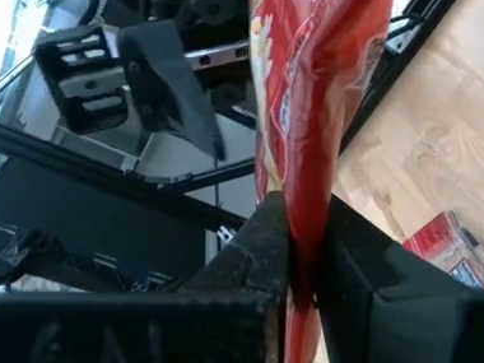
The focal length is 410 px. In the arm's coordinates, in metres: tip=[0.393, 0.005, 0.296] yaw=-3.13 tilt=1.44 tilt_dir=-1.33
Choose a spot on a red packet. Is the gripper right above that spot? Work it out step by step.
Red packet: pixel (312, 71)
Spot straight below the gripper: right of the picture
Gap right in the picture ≈ 0.039 m, ignoring height (the point only appears left of the landing spot because of the viewpoint)
Gap up in the picture ≈ -0.008 m
Picture right, in the arm's axes = (cos(yaw), sin(yaw)) = (cos(-3.13), sin(-3.13)) = (-1.000, -0.012)
Picture up, in the arm's axes = (-sin(yaw), cos(yaw)) = (0.012, -1.000)
Move = gap right × picture right + gap up × picture up = 0.039 × (-1.000, -0.012) + (-0.008) × (0.012, -1.000) = (-0.039, 0.008) m
Target = tip + move = (0.393, 0.005) + (-0.039, 0.008) = (0.354, 0.013) m
Distance to move = √((-0.039)² + 0.008²) = 0.040 m
Lined up (within 0.02 m)? 0.040 ≥ 0.02, so no
